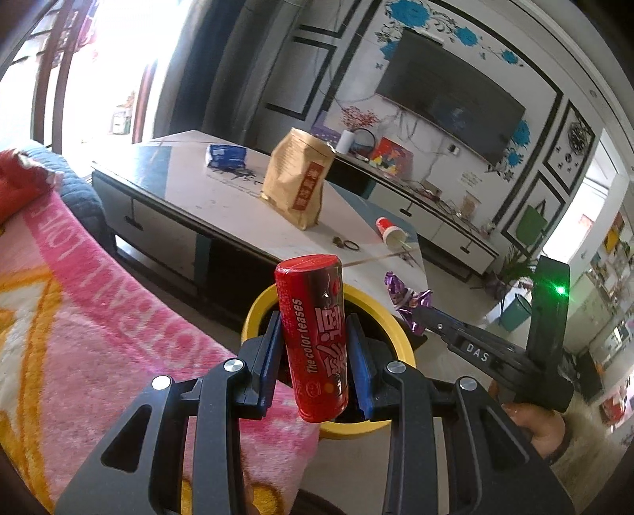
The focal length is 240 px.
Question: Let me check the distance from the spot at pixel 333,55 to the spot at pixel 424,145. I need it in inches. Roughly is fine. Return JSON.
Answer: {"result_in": 45}

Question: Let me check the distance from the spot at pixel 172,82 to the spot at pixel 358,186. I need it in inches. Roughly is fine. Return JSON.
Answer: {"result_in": 62}

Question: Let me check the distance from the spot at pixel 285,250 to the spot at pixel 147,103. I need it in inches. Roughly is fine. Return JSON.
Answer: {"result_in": 65}

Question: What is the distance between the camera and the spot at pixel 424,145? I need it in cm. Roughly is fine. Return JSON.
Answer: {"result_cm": 180}

